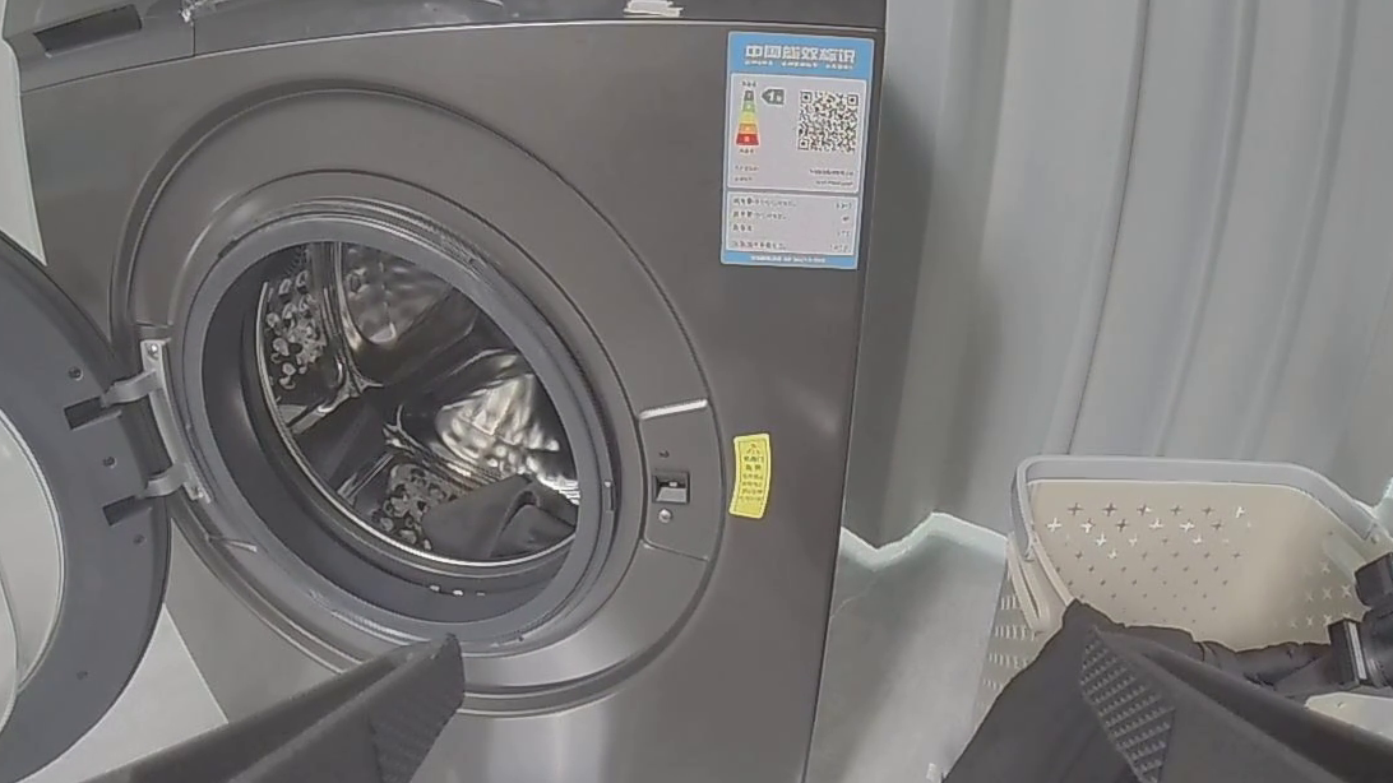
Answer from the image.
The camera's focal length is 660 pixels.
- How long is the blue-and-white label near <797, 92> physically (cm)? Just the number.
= 10.9
